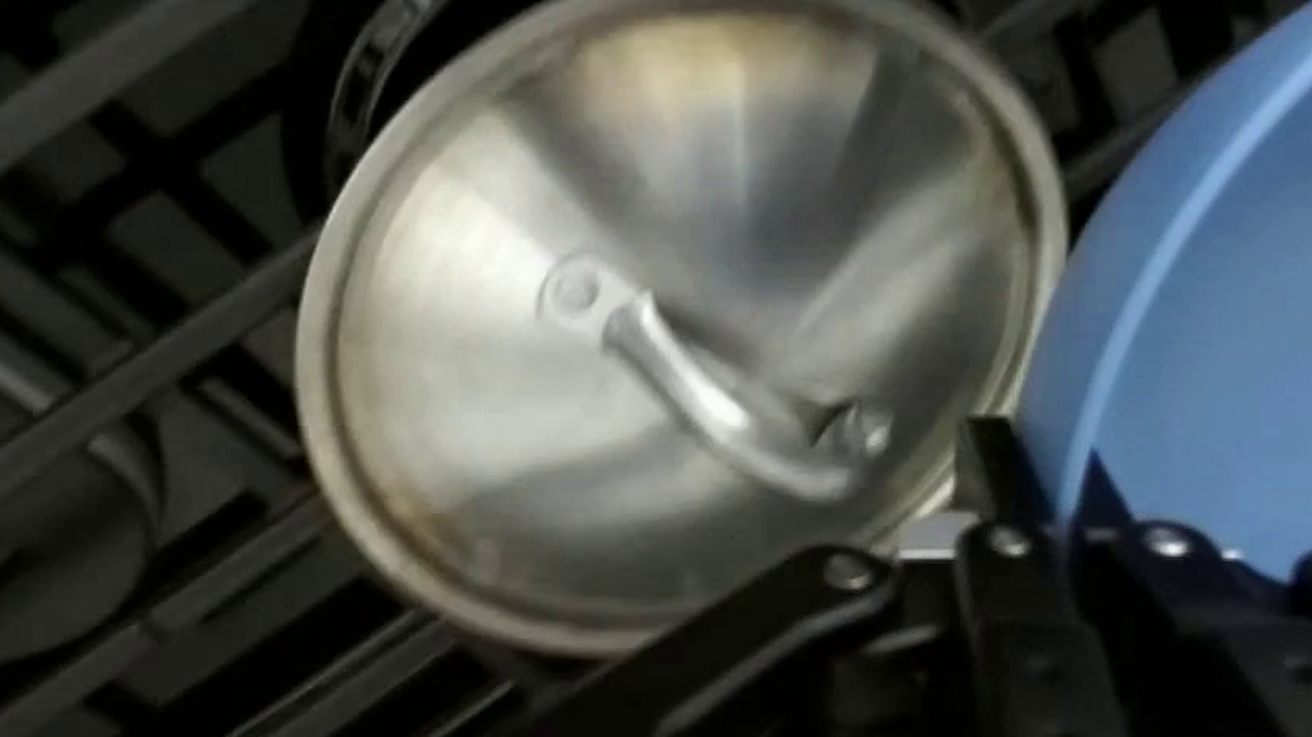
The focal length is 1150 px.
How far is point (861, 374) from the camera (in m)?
0.289
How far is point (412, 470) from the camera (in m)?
0.267
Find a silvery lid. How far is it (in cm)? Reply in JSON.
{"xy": [686, 146], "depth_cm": 25.4}
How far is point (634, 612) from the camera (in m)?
0.300
